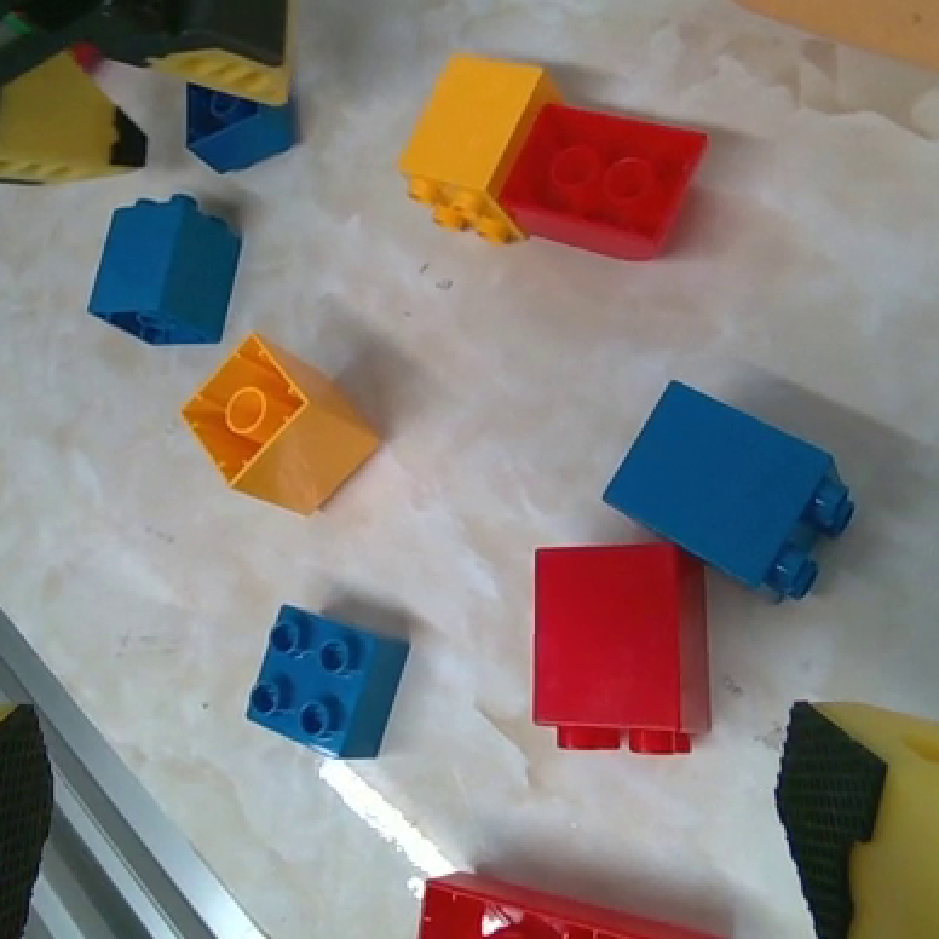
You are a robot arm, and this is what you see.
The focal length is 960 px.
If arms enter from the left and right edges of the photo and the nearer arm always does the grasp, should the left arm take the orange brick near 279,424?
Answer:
yes
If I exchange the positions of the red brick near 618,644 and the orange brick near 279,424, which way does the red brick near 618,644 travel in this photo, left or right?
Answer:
left
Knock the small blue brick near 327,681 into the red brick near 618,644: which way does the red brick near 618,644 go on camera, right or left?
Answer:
right
